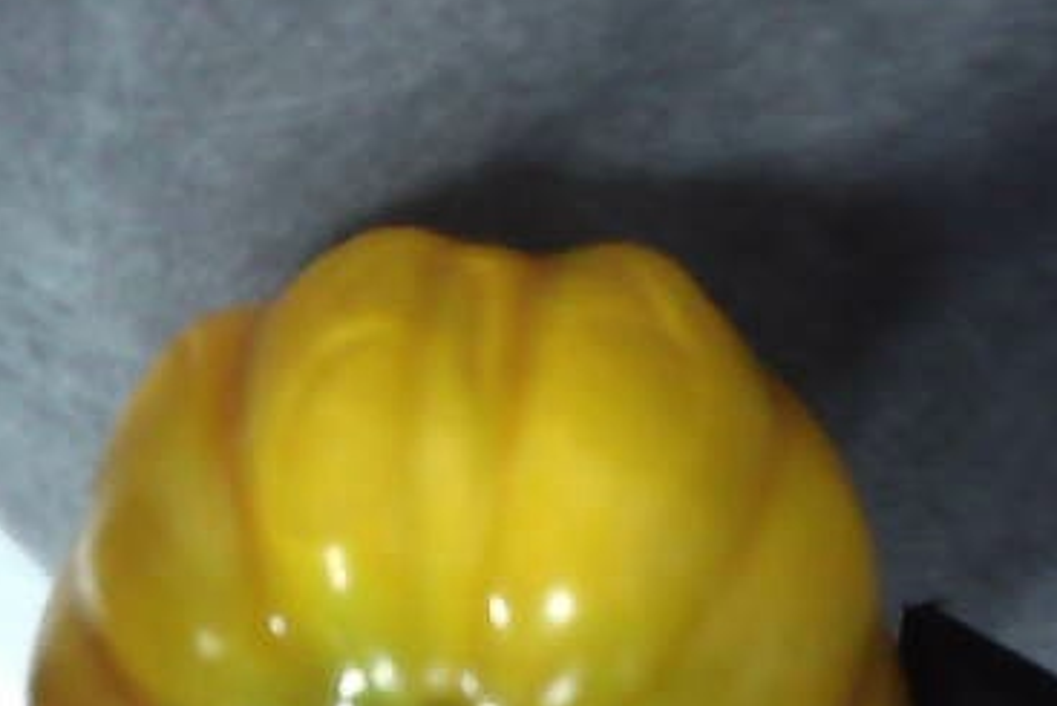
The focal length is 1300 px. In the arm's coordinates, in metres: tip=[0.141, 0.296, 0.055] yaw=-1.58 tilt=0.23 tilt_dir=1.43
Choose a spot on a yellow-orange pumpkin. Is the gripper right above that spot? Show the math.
Yellow-orange pumpkin: pixel (479, 603)
Going straight down, the gripper lands at: (425, 653)
Error right in the picture ~ 0.008 m
Error up in the picture ~ 0.018 m
Picture right, in the arm's axes = (cos(yaw), sin(yaw)) = (cos(-1.58), sin(-1.58)) = (-0.009, -1.000)
Picture up, in the arm's axes = (-sin(yaw), cos(yaw)) = (1.000, -0.009)
Move = error right * picture right + error up * picture up = 0.008 * (-0.009, -1.000) + 0.018 * (1.000, -0.009) = (0.018, -0.008) m
Goal = tip + move = (0.141, 0.296) + (0.018, -0.008) = (0.159, 0.288) m
Distance to move = sqrt(0.018**2 + (-0.008)**2) = 0.01970 m
Lined up (within 0.02 m)? 0.01970 < 0.02, so yes
